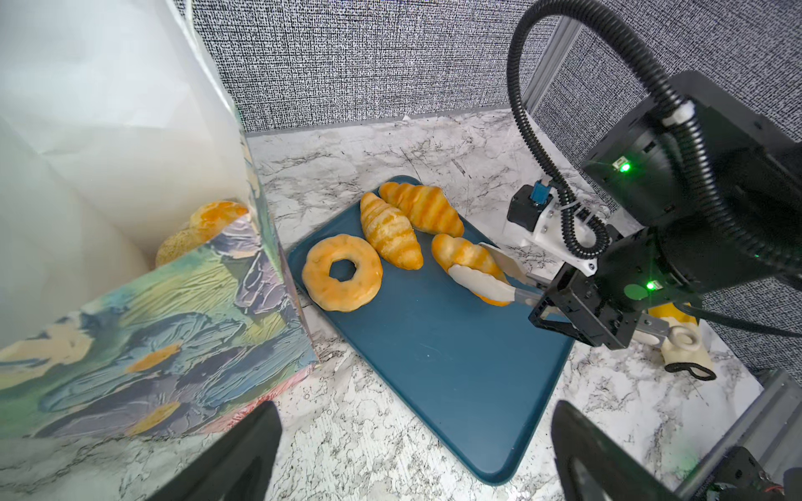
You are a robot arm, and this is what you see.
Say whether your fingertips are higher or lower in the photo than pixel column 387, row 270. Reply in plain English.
The fingertips are lower in the photo.

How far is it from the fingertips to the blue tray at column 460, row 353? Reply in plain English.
Distance from the claw tips to the blue tray is estimated at 296 mm.

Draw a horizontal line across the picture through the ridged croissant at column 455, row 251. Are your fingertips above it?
No.

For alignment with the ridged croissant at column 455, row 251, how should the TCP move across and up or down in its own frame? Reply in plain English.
The in-plane displacement from the gripper axis to the ridged croissant at column 455, row 251 amounts to 61 mm right and 74 mm down.

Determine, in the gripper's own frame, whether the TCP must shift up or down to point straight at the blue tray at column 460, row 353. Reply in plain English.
For pointing at the blue tray at column 460, row 353, the required vertical shift in the gripper's frame is down.

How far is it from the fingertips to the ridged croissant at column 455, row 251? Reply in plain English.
Distance from the claw tips to the ridged croissant at column 455, row 251 is estimated at 291 mm.

